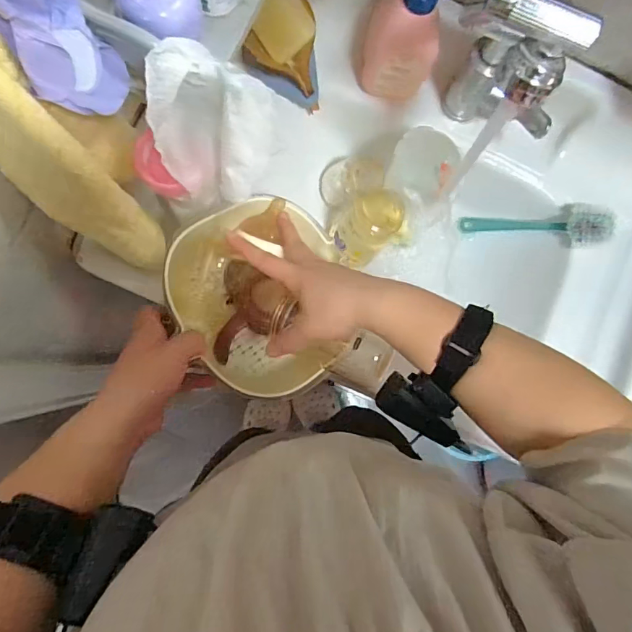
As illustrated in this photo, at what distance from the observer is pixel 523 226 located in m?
0.648

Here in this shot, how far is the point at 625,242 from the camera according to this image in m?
0.598

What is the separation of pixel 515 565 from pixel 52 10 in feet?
1.417

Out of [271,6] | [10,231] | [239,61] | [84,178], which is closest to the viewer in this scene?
[84,178]

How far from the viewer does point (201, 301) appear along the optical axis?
47.8 centimetres

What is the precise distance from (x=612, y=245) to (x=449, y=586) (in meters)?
0.566

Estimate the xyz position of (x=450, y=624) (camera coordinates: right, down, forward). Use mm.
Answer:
(59, 133, 195)

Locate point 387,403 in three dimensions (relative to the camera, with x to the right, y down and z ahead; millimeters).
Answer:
(63, 74, 386)

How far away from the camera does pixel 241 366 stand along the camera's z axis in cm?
49.8

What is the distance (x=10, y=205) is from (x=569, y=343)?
0.650m

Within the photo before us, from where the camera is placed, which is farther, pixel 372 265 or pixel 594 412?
pixel 372 265

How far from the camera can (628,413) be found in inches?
11.43

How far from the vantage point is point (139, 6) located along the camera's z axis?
359 mm

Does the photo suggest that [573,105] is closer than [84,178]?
No

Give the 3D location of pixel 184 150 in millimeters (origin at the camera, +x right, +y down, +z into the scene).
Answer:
(-114, -145, 403)

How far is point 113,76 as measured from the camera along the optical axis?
14.11 inches

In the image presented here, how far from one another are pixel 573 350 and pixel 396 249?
291 millimetres

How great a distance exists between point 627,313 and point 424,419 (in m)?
0.395

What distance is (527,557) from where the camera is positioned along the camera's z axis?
208 mm

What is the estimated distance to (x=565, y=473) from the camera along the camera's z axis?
27.5 cm

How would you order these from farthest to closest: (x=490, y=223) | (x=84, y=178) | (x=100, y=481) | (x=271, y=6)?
(x=490, y=223) → (x=271, y=6) → (x=84, y=178) → (x=100, y=481)

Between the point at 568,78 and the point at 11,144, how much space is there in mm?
619
